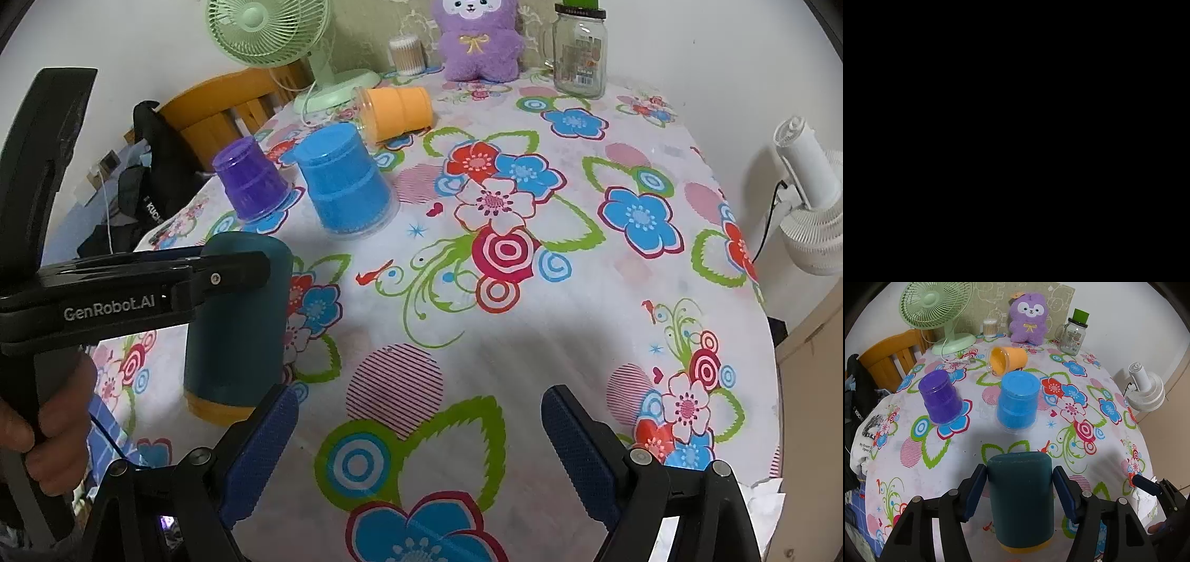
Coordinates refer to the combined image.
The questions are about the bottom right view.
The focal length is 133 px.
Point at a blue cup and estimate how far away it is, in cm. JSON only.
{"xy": [1017, 402], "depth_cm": 16.7}
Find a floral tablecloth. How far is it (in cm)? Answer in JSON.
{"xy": [1071, 432], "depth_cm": 23.2}
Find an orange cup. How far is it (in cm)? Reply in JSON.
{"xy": [1007, 361], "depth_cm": 23.8}
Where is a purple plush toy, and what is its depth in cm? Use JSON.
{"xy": [1028, 319], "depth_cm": 31.8}
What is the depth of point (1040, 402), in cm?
25.9
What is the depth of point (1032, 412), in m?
0.19
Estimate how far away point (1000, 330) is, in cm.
42.9
